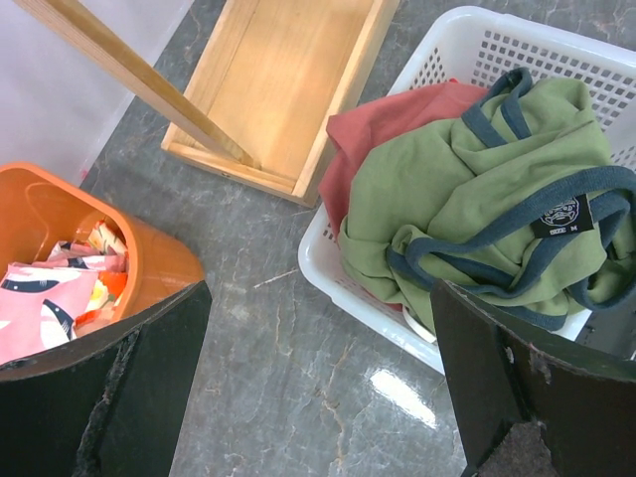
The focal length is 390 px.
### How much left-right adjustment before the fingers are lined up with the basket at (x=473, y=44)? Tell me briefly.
Something like 6.8 inches right.

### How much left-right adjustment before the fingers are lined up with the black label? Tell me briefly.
Something like 6.9 inches right.

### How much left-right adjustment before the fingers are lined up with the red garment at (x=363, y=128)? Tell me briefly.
Something like 1.6 inches right.

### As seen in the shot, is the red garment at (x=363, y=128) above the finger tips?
Yes.

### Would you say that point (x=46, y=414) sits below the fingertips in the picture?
Yes.

